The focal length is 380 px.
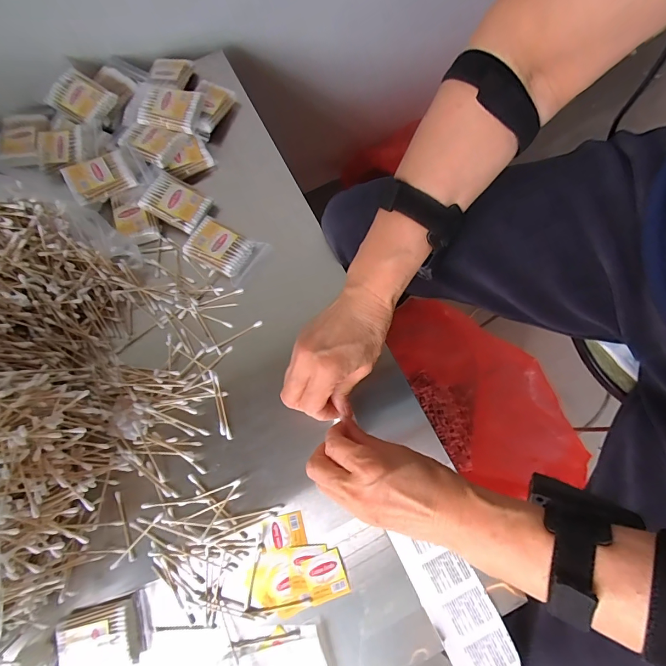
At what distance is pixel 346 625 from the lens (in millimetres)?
387

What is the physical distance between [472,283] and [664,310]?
0.17 m

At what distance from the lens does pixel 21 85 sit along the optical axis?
1.757 ft

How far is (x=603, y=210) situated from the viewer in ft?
1.20

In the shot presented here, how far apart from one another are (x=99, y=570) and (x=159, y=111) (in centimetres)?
54.5

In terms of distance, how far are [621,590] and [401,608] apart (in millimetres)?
236

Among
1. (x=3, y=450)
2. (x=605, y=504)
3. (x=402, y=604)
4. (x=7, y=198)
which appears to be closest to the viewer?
(x=605, y=504)

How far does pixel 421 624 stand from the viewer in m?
0.38

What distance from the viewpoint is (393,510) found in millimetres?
280

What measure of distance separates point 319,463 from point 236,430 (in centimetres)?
15.5

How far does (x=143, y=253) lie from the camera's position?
490 millimetres

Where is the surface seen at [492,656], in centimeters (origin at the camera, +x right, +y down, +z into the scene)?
(15.3, 31.1, 36.9)

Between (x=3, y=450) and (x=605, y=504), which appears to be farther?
(x=3, y=450)

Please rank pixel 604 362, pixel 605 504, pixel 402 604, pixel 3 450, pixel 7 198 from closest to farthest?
1. pixel 605 504
2. pixel 3 450
3. pixel 402 604
4. pixel 7 198
5. pixel 604 362

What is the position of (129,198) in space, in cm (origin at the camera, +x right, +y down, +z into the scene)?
(-25.9, -17.2, 49.0)

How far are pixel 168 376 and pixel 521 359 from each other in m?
0.51

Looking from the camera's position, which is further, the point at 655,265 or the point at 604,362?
the point at 604,362

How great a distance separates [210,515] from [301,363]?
8.62 inches

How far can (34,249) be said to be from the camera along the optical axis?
1.400 feet

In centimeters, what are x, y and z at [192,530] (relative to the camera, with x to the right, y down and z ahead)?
(-14.5, 20.4, 39.8)

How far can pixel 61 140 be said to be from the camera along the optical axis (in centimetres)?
48.9

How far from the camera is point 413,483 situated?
11.01 inches

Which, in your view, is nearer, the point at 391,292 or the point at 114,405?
the point at 391,292
